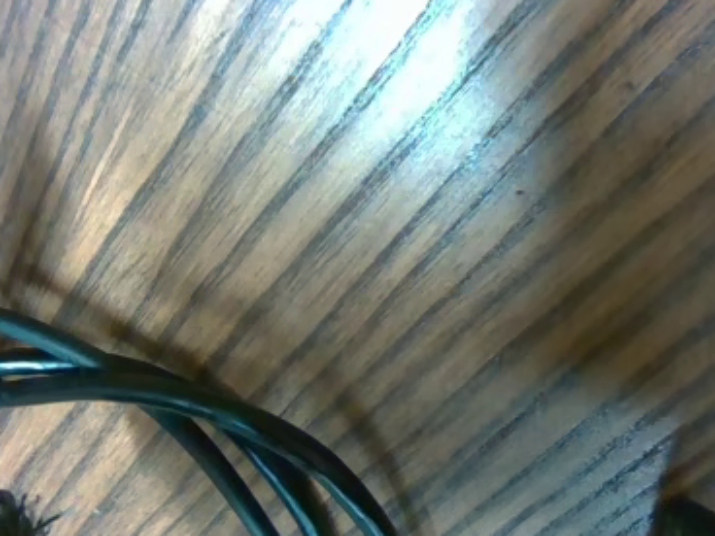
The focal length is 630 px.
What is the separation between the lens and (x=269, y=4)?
8.5 centimetres

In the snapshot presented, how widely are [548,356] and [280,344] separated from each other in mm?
42

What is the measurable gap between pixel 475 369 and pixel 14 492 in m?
0.109

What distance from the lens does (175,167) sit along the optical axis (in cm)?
9.8

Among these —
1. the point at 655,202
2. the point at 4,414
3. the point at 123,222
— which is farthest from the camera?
the point at 4,414

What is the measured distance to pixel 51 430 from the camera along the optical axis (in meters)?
0.126

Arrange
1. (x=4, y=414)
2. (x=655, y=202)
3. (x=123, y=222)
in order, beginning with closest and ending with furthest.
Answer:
(x=655, y=202) → (x=123, y=222) → (x=4, y=414)

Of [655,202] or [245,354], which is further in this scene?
[245,354]

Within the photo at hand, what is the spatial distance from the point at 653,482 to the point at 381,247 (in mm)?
54

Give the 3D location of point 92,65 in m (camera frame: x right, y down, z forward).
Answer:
(-0.040, -0.031, 0.096)

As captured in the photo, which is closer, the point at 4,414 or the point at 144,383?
the point at 144,383

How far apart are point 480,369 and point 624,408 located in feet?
0.069

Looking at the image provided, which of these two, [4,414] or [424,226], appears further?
[4,414]

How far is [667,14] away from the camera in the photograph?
7.3cm

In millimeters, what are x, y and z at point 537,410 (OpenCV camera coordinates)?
(27, 21, 94)

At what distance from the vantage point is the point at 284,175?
9.3 cm

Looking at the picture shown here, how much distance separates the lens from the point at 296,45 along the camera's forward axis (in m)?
0.086

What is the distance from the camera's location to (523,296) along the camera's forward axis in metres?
0.089

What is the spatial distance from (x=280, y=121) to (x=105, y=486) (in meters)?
0.086

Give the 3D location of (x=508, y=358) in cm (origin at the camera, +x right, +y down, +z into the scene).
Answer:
(2.2, 1.3, 9.2)

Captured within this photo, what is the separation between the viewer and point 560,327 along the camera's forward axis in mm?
88

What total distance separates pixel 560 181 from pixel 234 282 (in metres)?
0.052

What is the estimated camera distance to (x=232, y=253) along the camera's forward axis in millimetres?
100
